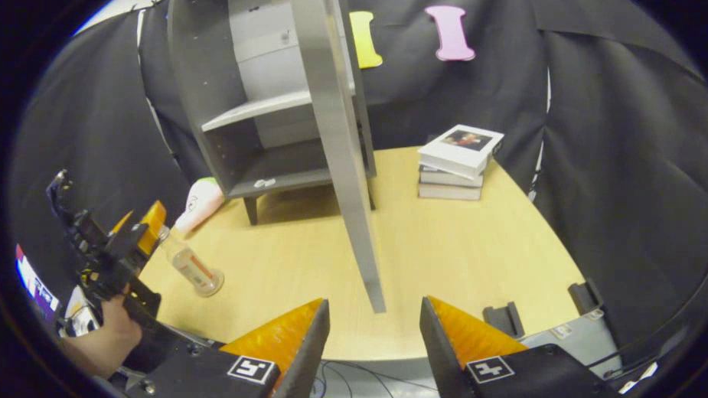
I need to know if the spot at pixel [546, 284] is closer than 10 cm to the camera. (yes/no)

No.

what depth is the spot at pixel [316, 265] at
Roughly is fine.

About 47 cm.

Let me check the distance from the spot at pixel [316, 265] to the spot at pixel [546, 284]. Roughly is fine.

About 44 cm.

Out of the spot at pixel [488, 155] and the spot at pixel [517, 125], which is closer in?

The spot at pixel [488, 155].

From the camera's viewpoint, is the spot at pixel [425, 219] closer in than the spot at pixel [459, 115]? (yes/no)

Yes.

